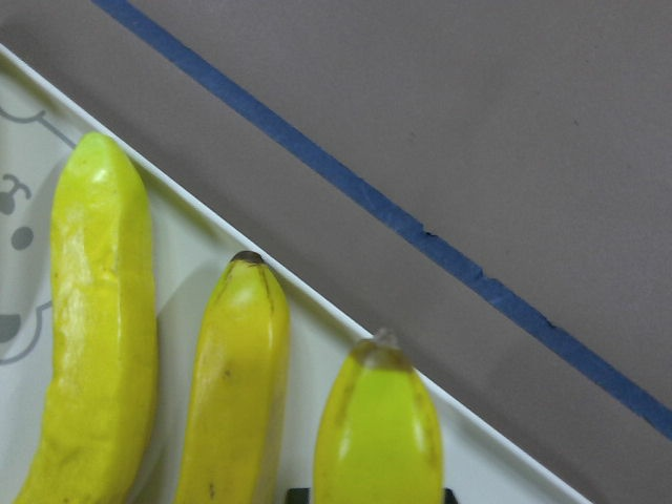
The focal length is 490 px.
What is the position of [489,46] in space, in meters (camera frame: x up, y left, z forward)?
(0.091, -0.067, 0.214)

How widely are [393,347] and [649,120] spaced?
0.147 metres

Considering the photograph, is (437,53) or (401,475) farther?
(437,53)

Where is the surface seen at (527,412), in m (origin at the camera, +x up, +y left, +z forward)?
(-0.064, -0.077, 0.198)

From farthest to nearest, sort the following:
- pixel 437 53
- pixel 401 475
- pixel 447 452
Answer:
pixel 437 53
pixel 447 452
pixel 401 475

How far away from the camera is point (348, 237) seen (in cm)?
20.7

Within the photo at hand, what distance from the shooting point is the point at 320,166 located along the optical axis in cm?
21.1

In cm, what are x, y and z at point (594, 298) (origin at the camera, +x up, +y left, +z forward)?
(-1.8, -10.7, 20.2)

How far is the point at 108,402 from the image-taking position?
0.170 meters

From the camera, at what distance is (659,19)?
213 millimetres

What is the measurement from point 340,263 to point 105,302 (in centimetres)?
9.1

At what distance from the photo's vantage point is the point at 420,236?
0.206 m

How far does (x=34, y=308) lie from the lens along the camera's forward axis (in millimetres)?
206

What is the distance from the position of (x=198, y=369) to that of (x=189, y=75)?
0.129m

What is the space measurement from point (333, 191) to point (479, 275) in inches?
2.79

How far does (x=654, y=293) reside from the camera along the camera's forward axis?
0.660 feet

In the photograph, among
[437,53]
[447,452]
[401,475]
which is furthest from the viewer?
[437,53]

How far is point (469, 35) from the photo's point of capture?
0.704ft

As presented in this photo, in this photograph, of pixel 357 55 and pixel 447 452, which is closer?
pixel 447 452

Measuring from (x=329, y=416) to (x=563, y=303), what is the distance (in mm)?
120

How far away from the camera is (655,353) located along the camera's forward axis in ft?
0.652

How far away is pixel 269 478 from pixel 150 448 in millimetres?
52
